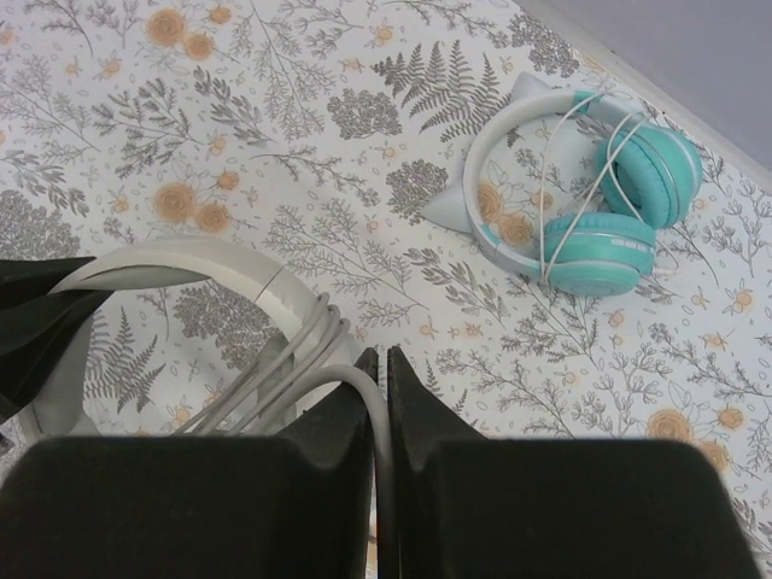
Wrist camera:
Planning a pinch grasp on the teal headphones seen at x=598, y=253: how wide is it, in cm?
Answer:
16.9 centimetres
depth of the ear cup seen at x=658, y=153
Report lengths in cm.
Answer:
36.0 centimetres.
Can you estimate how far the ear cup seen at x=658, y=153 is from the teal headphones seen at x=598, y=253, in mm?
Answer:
~91 millimetres
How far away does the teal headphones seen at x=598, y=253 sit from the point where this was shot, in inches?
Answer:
14.0 inches from the camera.
